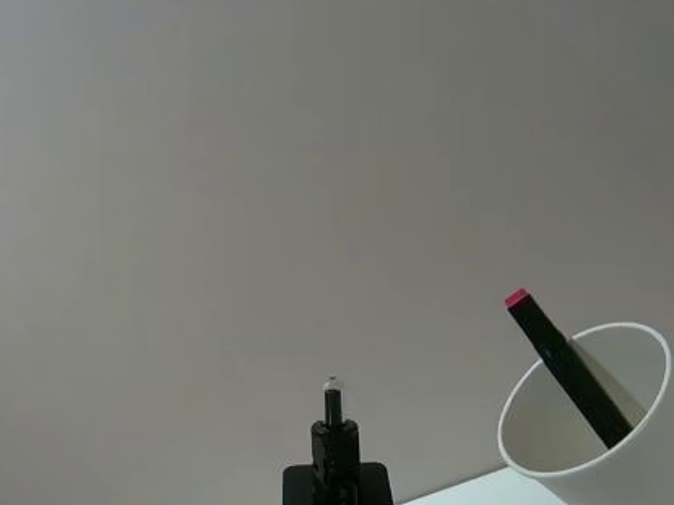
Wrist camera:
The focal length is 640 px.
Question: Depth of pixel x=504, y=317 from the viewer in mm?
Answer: 391 mm

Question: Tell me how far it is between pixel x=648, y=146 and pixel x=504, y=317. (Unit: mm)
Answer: 129 mm

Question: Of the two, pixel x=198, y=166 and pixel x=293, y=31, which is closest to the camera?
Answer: Pixel x=293, y=31

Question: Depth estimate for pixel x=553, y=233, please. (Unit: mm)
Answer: 351 mm

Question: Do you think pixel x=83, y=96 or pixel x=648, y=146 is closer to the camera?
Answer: Pixel x=648, y=146

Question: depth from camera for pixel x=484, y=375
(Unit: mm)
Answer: 421 mm

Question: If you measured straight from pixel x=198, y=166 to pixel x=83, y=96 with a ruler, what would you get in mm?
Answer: 81 mm

